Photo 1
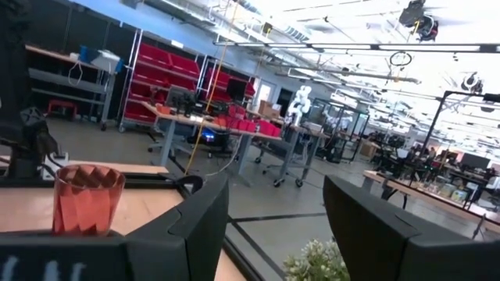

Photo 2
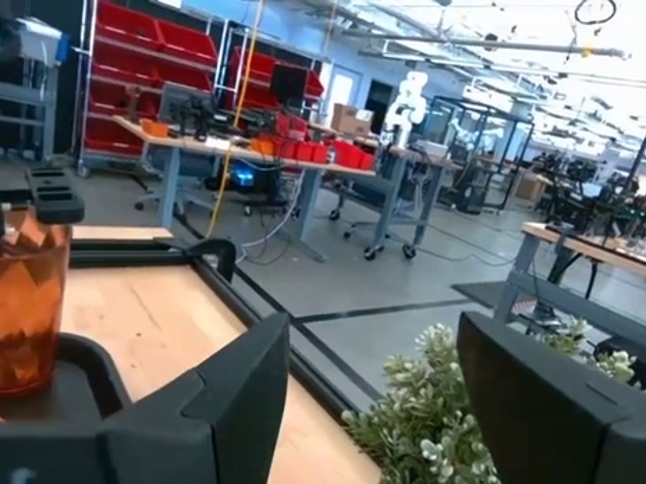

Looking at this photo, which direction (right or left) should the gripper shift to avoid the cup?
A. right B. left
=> A.
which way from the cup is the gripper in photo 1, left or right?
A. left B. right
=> B.
